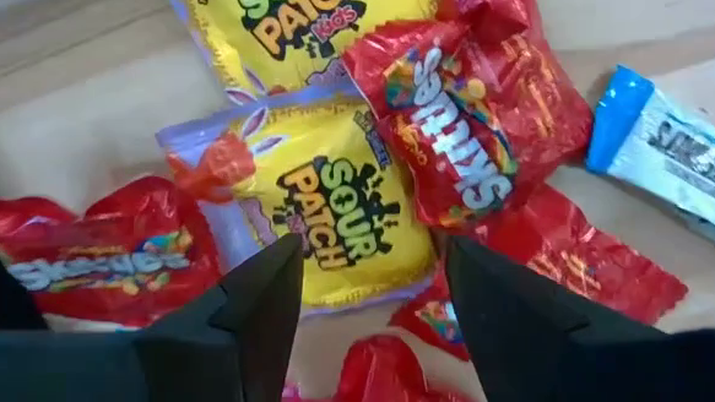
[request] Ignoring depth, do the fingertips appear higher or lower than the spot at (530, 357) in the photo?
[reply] Higher
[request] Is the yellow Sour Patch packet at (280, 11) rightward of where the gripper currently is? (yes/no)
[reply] No
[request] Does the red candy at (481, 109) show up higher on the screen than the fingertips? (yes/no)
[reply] Yes
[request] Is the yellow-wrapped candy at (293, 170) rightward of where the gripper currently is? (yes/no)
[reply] No
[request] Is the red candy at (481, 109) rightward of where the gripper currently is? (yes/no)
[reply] Yes
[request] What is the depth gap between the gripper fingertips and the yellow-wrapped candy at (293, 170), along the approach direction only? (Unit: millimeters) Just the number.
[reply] 25
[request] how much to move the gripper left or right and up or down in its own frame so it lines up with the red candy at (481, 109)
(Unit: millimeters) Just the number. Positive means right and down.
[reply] 31, -36
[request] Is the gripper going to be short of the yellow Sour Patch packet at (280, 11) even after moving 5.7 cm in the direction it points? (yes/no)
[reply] No
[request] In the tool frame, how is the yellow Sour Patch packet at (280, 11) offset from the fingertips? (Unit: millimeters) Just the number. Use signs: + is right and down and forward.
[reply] -30, -64, 41
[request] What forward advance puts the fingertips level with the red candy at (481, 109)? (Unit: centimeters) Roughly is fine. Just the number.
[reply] 2
